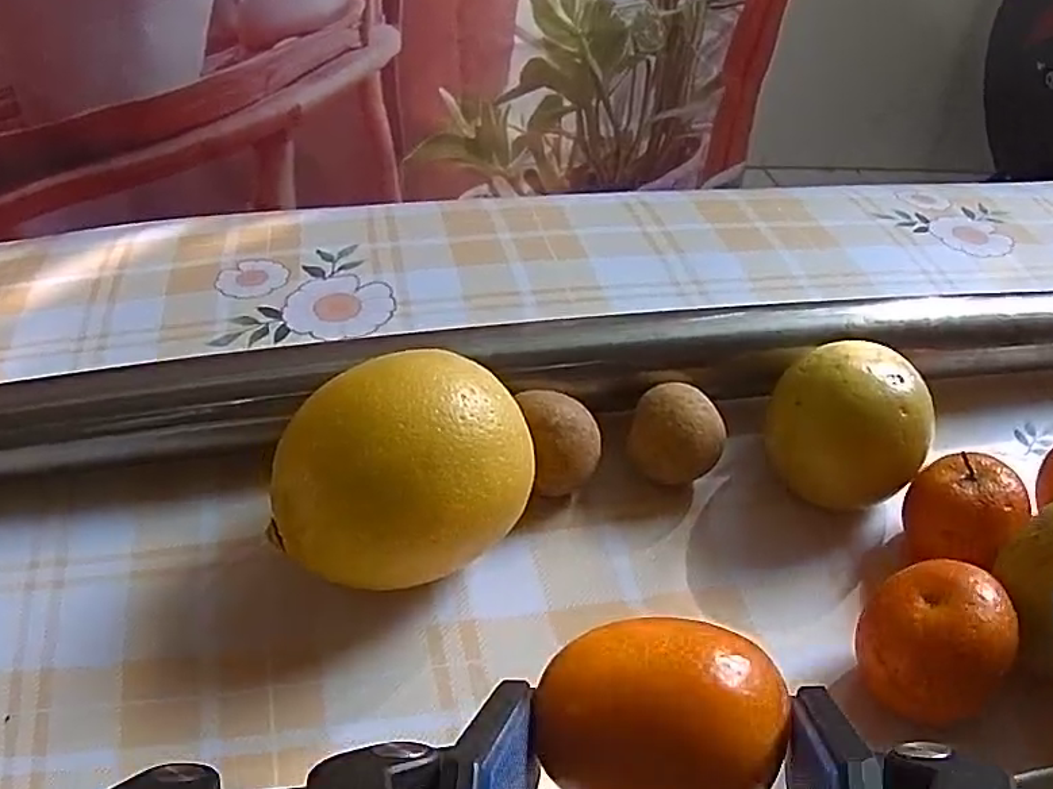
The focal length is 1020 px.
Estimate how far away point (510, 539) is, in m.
0.258
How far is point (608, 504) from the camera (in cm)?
27.2
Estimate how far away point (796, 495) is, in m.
0.283
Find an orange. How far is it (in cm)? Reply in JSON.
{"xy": [657, 720], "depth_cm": 13.3}
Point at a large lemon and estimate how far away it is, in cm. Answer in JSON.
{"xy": [402, 470], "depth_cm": 21.4}
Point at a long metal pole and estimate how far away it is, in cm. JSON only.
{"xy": [206, 403], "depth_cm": 25.0}
